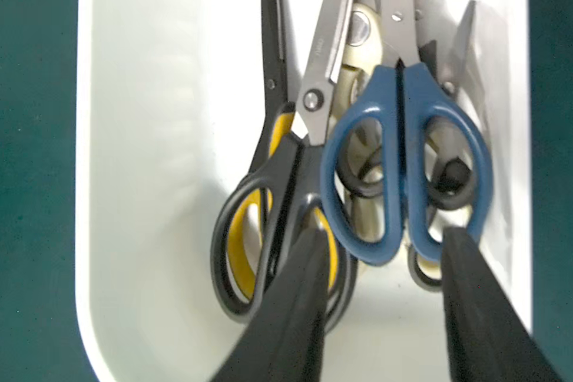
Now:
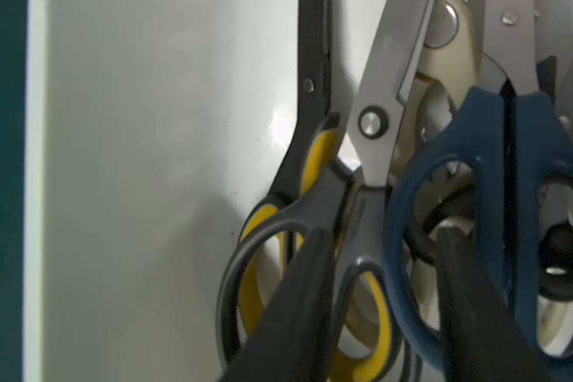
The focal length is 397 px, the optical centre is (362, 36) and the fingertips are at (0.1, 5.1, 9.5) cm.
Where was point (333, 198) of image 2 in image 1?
[289, 157]
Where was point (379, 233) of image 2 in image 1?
[321, 175]
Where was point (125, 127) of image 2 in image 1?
[136, 124]
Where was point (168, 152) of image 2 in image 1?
[172, 146]
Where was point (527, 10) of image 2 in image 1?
[409, 9]
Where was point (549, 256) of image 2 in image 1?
[448, 183]
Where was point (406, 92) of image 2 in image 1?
[335, 77]
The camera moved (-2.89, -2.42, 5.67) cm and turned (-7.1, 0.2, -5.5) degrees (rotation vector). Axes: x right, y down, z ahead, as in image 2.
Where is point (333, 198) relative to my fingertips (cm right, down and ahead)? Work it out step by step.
Same point in image 1: (289, 157)
Lens distortion: small
With the camera's turn undone = (289, 157) rotated by (7.1, -0.2, 5.5) degrees = (281, 98)
Disparity in y = 98 - 198 = -100 px
Pixels from centre = 98 - 36 = 62 px
Depth = (focal length * move down - pixels from centre * move ahead) / disparity = (397 * (-2.42) - 62 * 5.67) / (-100) = (-960.74 - 351.54) / (-100) = -1312.28 / (-100) = 13.1 cm
Right of the camera: about -1.0 cm
Down from the camera: about 5.0 cm
From the fingertips = (right, down, depth) - fingertips = (-1.0, 5.0, 13.1) - (0.1, 5.1, 9.5) = (-1.1, -0.1, 3.6) cm
Between the fingers? no
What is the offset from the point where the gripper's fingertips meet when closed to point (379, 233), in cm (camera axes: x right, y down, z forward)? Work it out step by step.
Same point in image 1: (321, 175)
Lens distortion: small
With the camera's turn undone = (321, 175) rotated by (7.1, -0.2, 5.5) degrees = (311, 118)
Disparity in y = 118 - 233 = -115 px
Pixels from centre = 118 - 36 = 82 px
Depth = (focal length * move down - pixels from centre * move ahead) / disparity = (397 * (-2.42) - 82 * 5.67) / (-115) = (-960.74 - 464.94) / (-115) = -1425.68 / (-115) = 12.4 cm
Right of the camera: about 0.5 cm
Down from the camera: about 5.7 cm
From the fingertips = (right, down, depth) - fingertips = (0.5, 5.7, 12.4) - (0.1, 5.1, 9.5) = (0.4, 0.6, 2.9) cm
Between the fingers? no
